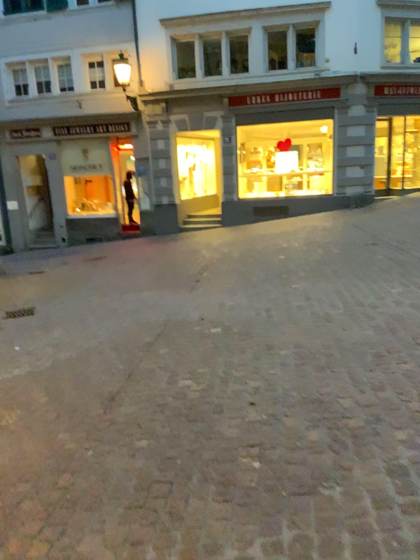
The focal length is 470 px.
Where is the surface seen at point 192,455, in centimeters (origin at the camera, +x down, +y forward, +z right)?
(91, 234, -8)

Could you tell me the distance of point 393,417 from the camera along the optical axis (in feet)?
7.77

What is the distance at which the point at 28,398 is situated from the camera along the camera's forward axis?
344 centimetres

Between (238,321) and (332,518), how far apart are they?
284 cm

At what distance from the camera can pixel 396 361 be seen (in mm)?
3051

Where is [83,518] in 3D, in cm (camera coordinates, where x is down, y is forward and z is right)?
(104, 199, -54)

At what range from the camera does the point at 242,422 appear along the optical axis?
2574 mm

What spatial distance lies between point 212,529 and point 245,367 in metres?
1.60

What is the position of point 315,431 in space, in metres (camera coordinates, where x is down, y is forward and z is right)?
(0.79, 2.36, 0.53)

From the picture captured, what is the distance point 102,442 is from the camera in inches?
104

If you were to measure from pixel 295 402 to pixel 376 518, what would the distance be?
1.01 meters

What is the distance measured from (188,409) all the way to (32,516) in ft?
3.44

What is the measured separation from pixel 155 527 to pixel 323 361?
176 cm

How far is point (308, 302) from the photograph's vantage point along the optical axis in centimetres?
477

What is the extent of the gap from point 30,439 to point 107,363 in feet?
3.83

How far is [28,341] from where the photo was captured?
487 centimetres

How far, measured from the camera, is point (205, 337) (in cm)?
423

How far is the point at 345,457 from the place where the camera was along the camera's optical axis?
2096mm
